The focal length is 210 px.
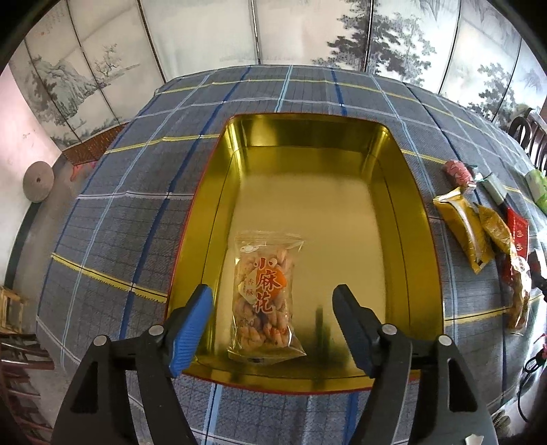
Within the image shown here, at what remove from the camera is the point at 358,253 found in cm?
17.1

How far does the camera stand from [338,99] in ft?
0.99

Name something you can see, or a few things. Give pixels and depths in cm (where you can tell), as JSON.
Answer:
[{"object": "open gold tin", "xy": [212, 212], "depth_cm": 18.2}, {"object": "clear twisted-dough snack bag", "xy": [265, 297]}]

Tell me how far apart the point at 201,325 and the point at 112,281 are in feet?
0.51

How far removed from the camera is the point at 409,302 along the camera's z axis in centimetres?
14.0

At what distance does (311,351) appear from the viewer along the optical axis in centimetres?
13.6

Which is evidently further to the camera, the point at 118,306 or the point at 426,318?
the point at 118,306

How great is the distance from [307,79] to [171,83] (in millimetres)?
373

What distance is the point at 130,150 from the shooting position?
0.911ft

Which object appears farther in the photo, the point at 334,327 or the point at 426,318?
the point at 334,327

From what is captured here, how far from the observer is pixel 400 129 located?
0.851ft

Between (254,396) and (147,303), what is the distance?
121 millimetres

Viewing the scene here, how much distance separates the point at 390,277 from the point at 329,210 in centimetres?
8.4

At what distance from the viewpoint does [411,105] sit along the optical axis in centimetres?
30.5

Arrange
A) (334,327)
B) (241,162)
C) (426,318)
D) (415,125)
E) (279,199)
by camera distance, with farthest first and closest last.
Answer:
(415,125)
(241,162)
(279,199)
(334,327)
(426,318)

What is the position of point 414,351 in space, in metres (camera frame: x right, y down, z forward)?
(0.057, 0.048, 0.061)

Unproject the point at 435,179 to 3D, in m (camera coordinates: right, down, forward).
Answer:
(0.212, -0.069, 0.207)

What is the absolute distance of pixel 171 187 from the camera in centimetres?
22.2
